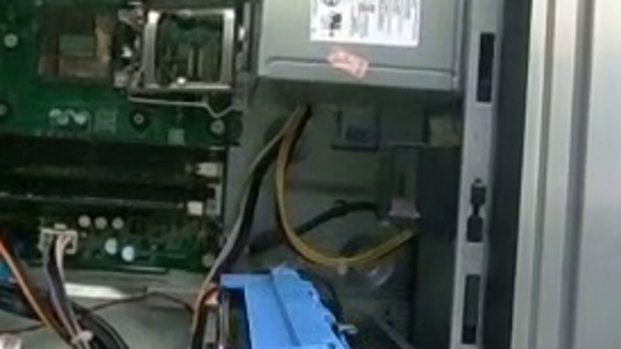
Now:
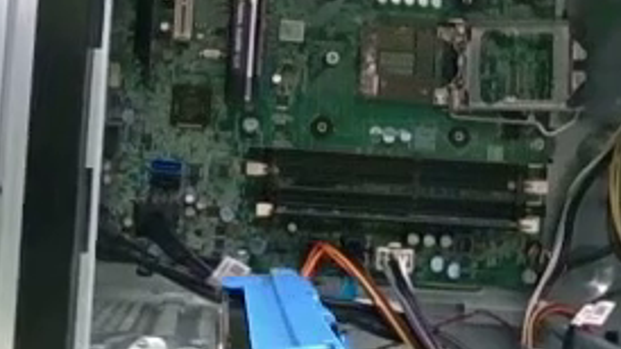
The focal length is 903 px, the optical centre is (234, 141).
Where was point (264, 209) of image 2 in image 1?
out of view
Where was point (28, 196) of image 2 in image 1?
out of view
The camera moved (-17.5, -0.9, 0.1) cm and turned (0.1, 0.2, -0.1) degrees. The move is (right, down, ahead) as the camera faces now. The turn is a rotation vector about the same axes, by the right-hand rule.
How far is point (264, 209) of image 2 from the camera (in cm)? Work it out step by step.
In image 1: out of view, so can't triangulate
Depth ≈ 46.2 cm
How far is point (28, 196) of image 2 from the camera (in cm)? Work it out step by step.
In image 1: out of view, so can't triangulate
Depth ≈ 32.6 cm
